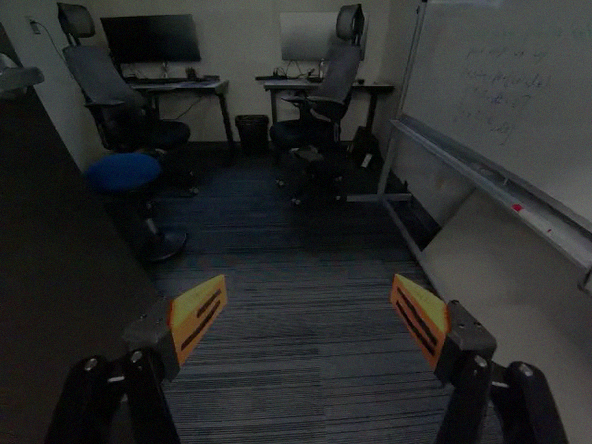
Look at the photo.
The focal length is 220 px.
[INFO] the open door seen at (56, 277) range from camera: 49 centimetres
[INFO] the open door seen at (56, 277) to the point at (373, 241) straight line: 145 centimetres
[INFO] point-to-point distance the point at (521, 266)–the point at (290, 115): 254 centimetres
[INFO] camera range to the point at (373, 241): 150 centimetres
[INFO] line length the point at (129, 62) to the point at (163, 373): 307 centimetres
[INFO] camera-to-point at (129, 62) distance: 209 centimetres
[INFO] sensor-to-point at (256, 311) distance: 110 centimetres
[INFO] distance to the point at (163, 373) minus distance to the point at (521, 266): -68 centimetres
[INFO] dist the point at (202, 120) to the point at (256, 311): 251 centimetres
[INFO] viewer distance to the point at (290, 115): 261 centimetres
